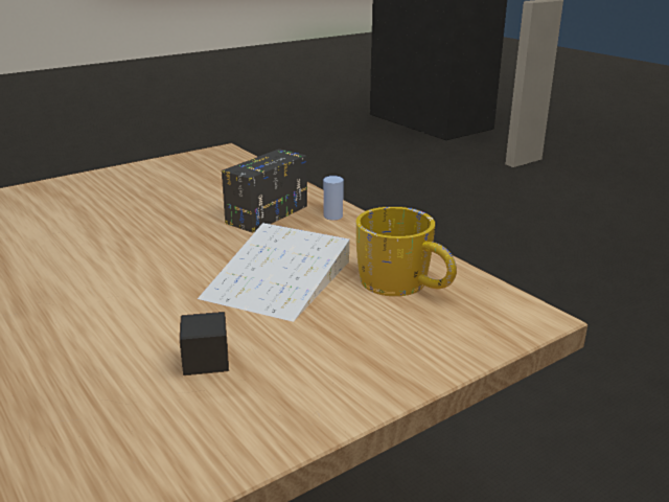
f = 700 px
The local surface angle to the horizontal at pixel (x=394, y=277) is 83 degrees.
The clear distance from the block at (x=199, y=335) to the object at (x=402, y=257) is 17 cm.
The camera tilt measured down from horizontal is 26 degrees.
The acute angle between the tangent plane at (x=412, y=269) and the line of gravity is 5 degrees.
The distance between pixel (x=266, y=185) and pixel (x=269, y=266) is 15 cm.
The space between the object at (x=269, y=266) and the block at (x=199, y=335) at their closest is 7 cm.
